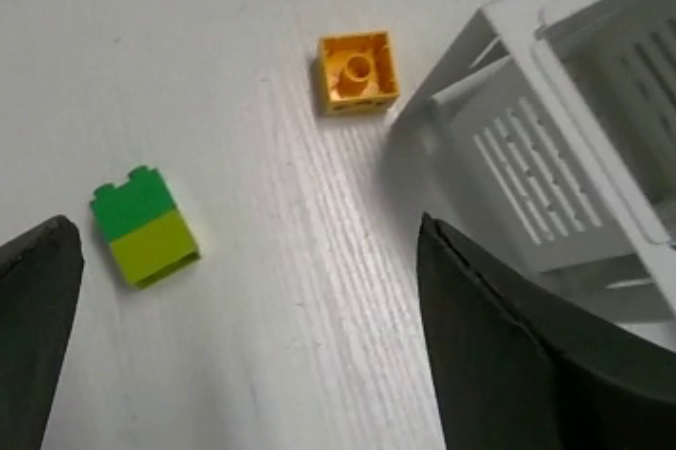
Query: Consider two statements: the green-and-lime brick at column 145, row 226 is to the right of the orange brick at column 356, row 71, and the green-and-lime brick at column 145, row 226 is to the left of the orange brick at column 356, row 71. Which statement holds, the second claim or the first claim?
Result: The second claim
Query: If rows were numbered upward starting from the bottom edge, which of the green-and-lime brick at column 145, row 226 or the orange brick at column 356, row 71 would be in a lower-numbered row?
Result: The green-and-lime brick
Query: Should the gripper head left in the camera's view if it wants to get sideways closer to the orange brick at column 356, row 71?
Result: No
